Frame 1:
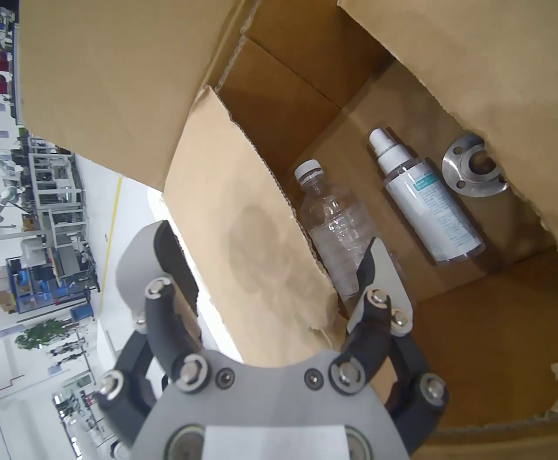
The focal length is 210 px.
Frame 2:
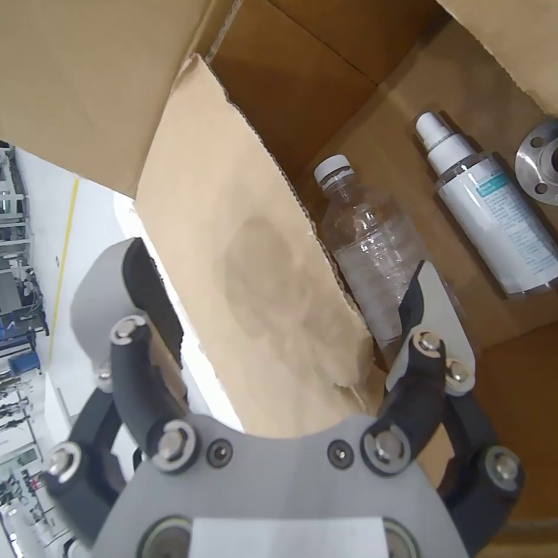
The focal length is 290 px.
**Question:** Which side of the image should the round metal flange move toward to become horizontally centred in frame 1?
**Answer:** left

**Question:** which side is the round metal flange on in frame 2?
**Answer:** right

